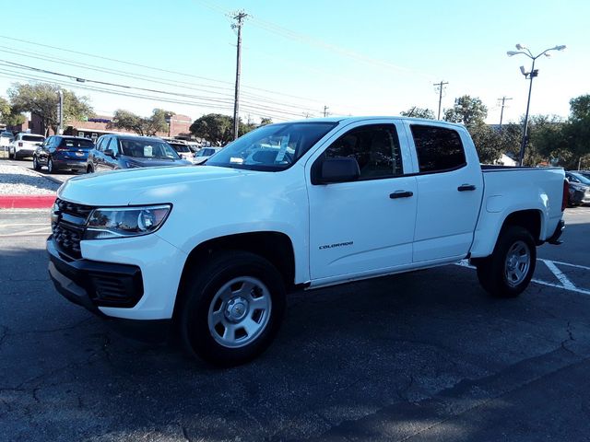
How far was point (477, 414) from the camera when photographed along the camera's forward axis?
3133 mm

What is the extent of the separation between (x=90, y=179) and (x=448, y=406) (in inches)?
120

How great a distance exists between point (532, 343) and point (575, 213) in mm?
16790

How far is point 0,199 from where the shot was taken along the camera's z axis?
1139 cm

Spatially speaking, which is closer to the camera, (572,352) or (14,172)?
(572,352)

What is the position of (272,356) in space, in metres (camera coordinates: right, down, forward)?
(-0.18, 1.09, 3.87)

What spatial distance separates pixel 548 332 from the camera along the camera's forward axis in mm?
4703

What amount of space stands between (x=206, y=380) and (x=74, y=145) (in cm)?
1893

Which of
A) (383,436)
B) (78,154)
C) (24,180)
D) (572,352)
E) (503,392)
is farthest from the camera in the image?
(78,154)

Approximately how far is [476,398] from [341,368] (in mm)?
978

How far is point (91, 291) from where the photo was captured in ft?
10.5

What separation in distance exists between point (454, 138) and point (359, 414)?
3221mm

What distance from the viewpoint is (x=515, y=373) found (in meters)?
3.76

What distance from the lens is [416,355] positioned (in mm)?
4020

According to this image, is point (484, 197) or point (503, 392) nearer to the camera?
point (503, 392)

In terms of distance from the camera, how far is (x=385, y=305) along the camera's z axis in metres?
5.36

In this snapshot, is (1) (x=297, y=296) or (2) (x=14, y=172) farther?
(2) (x=14, y=172)

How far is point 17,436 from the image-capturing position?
2680mm

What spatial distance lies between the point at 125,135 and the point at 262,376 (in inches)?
415

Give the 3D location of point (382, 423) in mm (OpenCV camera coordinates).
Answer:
(544, 1264, 3008)

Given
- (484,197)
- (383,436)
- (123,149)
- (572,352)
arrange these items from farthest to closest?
(123,149), (484,197), (572,352), (383,436)

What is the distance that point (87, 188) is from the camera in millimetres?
3430

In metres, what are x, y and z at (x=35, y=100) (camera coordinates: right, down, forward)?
(-39.51, -18.32, 73.31)
